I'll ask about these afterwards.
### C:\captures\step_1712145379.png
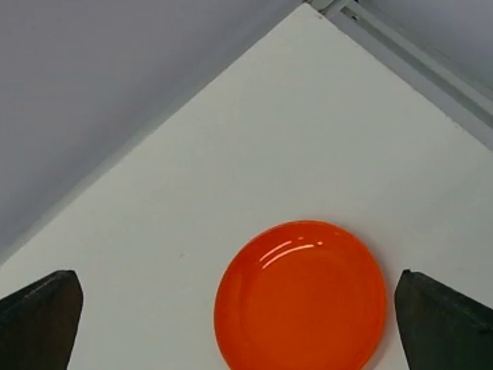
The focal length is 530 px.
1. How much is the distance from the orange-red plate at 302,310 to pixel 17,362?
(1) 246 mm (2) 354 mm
2
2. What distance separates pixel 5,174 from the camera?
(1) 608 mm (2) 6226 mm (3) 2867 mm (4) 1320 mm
1
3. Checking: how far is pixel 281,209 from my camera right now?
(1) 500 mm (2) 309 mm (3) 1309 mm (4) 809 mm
1
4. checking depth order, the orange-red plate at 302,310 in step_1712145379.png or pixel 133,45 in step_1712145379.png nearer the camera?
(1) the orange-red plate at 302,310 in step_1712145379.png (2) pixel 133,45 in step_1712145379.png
1
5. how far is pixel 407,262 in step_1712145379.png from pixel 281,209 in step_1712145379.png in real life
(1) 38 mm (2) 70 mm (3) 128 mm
3
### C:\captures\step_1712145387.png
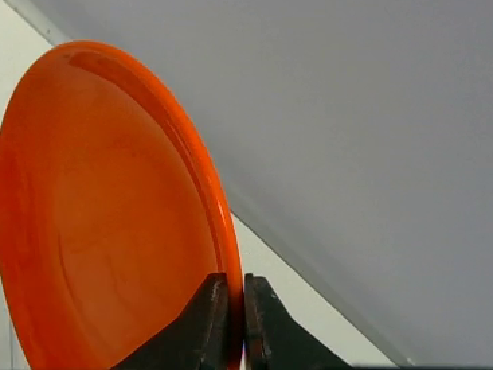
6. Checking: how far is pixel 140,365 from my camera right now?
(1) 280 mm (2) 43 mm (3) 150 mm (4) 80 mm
4
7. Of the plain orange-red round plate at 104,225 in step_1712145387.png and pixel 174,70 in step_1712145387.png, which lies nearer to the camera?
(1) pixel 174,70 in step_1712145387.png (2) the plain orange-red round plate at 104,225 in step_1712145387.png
2
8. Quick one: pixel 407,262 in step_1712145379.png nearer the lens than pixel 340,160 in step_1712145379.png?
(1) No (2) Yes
2
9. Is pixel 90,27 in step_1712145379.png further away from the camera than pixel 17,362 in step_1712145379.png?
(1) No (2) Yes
2
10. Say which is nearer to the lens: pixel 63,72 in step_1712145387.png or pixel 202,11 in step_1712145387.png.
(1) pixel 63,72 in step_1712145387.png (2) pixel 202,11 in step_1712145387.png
1
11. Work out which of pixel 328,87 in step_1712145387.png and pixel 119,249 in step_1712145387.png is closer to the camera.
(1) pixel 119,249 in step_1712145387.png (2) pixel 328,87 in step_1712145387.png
1
